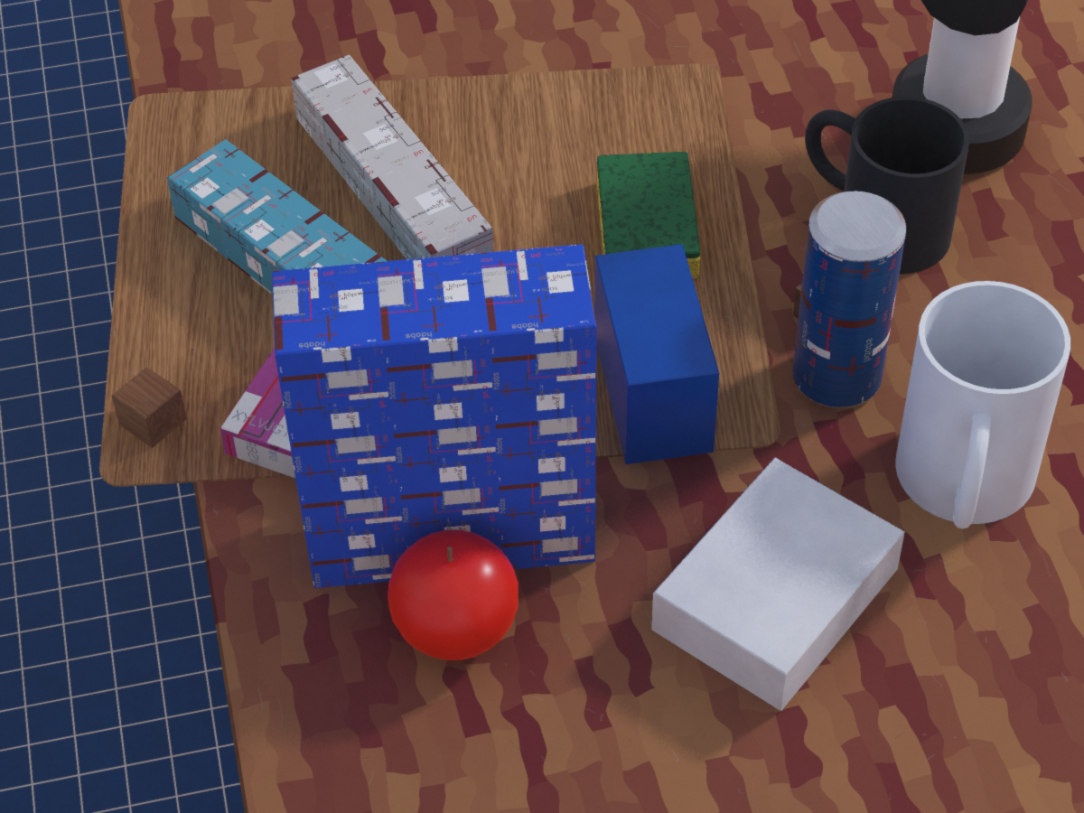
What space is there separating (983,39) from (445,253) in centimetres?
35.5

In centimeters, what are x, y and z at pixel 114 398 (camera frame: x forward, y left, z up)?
(126.2, 24.7, 0.4)

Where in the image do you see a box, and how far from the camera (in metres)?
(777, 583), 1.162 metres

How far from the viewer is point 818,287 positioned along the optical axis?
1.213m

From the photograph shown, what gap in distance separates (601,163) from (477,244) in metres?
0.106

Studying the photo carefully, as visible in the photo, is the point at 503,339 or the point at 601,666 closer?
the point at 503,339

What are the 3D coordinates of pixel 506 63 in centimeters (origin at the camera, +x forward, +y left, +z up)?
(148.2, 2.4, 23.3)

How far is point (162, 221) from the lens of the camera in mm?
1389

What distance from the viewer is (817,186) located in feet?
4.601

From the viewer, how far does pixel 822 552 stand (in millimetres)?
1175

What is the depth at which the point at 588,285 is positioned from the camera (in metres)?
1.081

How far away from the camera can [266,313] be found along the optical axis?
133.8 cm

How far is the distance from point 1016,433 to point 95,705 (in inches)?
46.27

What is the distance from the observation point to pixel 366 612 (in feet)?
3.932

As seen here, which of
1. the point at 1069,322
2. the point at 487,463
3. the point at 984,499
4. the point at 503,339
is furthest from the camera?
the point at 1069,322

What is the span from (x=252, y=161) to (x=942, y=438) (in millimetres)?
471

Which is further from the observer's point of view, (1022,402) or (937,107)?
(937,107)

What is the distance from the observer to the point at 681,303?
1.241 m
